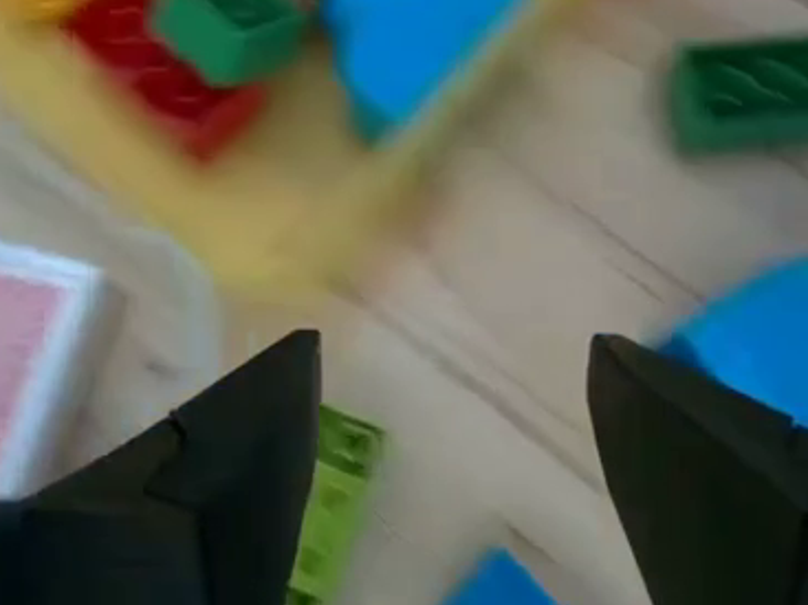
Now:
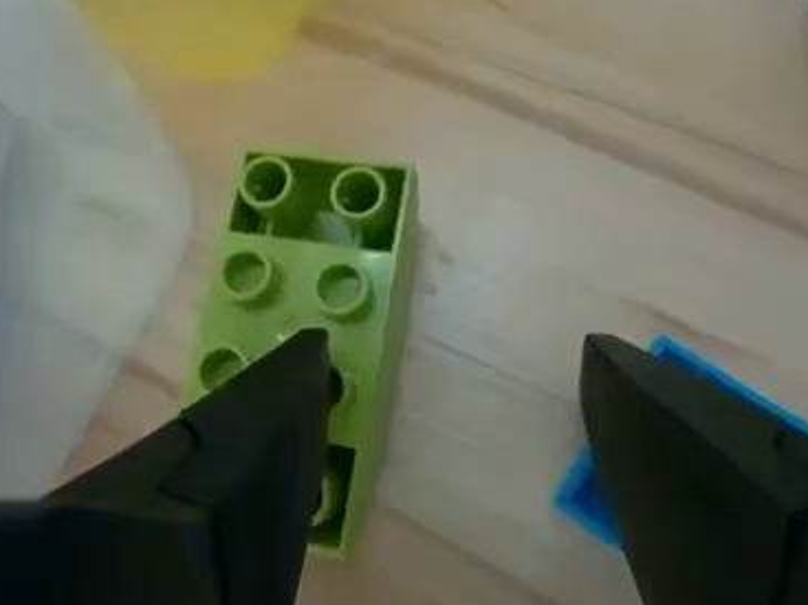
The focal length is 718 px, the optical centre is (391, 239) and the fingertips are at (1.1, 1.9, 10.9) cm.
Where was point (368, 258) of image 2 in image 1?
[351, 480]
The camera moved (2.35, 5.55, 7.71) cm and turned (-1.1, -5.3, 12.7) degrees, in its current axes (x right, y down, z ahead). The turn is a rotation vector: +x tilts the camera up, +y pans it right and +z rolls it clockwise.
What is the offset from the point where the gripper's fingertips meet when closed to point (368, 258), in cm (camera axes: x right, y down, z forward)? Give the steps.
Match in image 1: (351, 480)
Lens distortion: small
Corrected for the turn = (351, 480) rotated by (1.1, 5.3, -12.7) degrees = (469, 461)
Disparity in y = 461 − 258 = 203 px
Pixels from centre = 461 − 239 = 222 px
Depth = (focal length × move down − pixels from centre × move ahead) / disparity = (718 × 5.55 − 222 × 7.71) / 203 = (3984.9 − 1711.62) / 203 = 2273.28 / 203 = 11.2 cm
Right of the camera = (x − centre x) × depth / focal length = (368 − 391) × 11.2 / 718 = -0.4 cm
Down from the camera = (y − centre y) × depth / focal length = (258 − 239) × 11.2 / 718 = 0.3 cm
From the fingertips = (right, down, depth) − fingertips = (-0.4, 0.3, 11.2) − (1.1, 1.9, 10.9) = (-1.5, -1.6, 0.3) cm
If I closed now, would that point be between the fingertips? maybe
